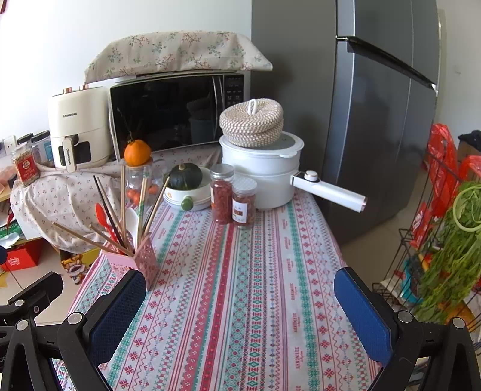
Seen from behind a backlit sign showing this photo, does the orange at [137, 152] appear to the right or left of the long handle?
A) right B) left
A) right
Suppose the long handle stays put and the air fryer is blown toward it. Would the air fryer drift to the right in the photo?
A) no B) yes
B) yes
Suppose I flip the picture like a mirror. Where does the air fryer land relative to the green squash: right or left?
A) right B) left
A) right
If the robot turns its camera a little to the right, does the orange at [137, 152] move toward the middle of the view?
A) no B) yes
A) no
